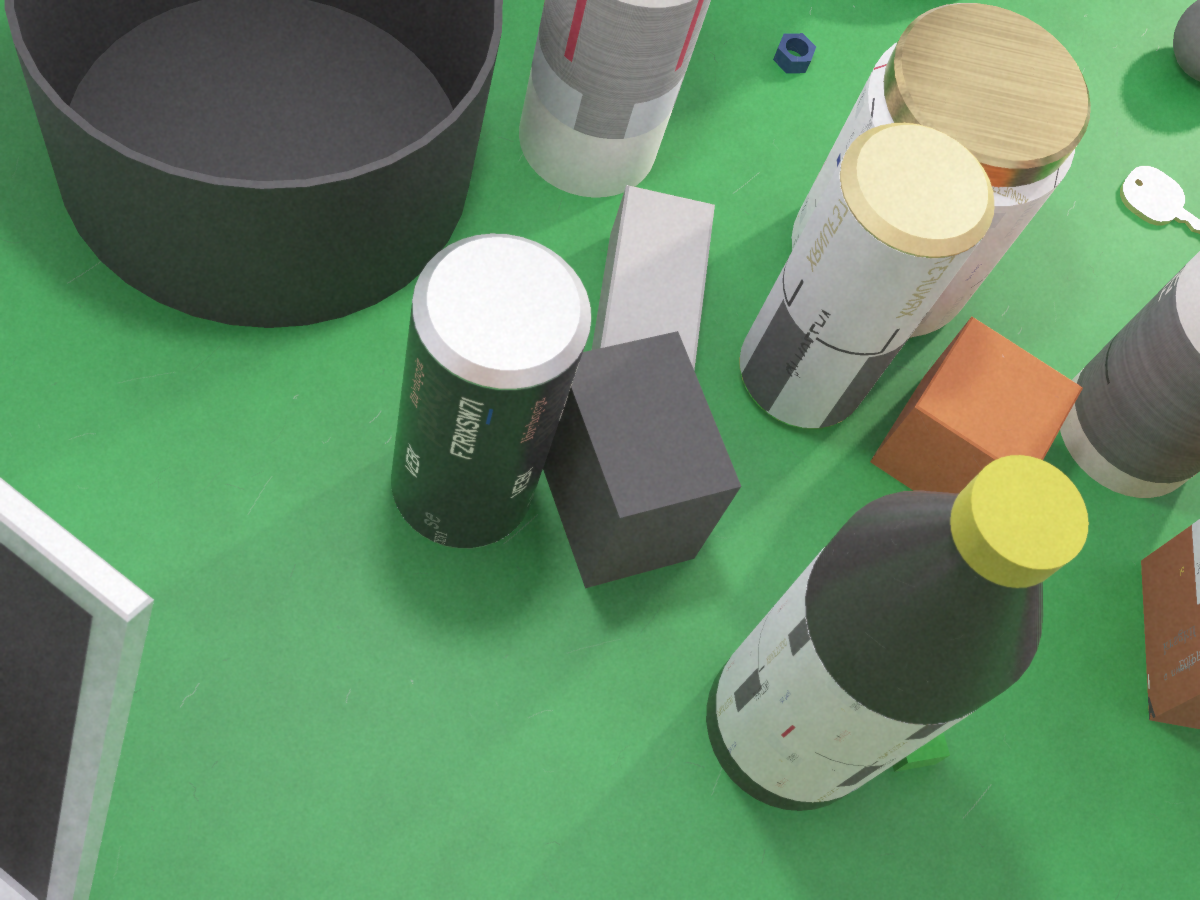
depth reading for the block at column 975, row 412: 54.0 cm.
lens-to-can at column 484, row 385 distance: 41.7 cm.
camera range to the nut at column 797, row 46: 66.4 cm.
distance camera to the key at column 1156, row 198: 66.4 cm.
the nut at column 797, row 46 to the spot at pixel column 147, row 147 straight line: 29.1 cm.
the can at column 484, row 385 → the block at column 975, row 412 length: 21.2 cm.
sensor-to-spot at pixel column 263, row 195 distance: 47.7 cm.
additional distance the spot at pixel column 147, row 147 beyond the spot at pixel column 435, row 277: 15.4 cm.
